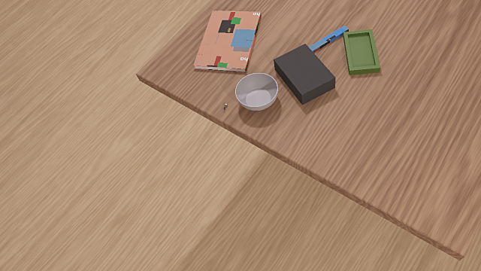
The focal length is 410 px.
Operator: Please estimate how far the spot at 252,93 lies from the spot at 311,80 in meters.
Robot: 0.14 m.
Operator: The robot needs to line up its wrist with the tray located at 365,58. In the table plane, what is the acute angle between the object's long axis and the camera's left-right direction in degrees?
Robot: 89°.
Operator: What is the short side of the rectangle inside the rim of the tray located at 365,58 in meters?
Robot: 0.05 m.
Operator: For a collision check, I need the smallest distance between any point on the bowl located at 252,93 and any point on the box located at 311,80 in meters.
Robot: 0.03 m.
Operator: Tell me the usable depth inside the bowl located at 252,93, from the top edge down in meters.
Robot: 0.03 m.
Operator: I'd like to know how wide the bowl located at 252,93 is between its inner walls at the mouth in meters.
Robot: 0.09 m.
